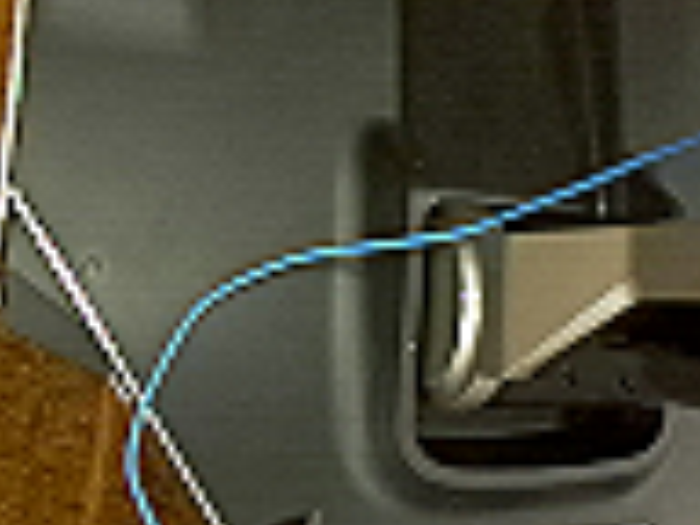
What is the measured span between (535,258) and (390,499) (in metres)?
0.177

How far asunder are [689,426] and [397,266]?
0.884ft

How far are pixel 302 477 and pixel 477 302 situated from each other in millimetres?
143

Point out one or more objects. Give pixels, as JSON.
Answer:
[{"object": "blue cable", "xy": [346, 251]}]

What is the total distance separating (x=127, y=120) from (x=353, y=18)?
0.157 m

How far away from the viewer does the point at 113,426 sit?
2.187 ft

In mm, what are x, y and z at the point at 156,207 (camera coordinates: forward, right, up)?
(385, -108, 31)

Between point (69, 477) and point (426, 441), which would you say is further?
point (69, 477)

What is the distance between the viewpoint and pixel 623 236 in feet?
0.888

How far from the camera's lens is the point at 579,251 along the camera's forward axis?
11.31 inches

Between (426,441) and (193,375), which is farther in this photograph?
(426,441)

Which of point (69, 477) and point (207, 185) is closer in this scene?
point (207, 185)

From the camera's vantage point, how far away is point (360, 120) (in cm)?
42.3

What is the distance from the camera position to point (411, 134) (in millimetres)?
461

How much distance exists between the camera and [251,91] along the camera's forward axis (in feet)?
1.344

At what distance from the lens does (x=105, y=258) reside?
0.375m

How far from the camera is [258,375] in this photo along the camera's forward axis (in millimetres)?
383

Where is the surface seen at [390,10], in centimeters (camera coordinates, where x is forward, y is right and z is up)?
(44.0, 2.7, 16.7)
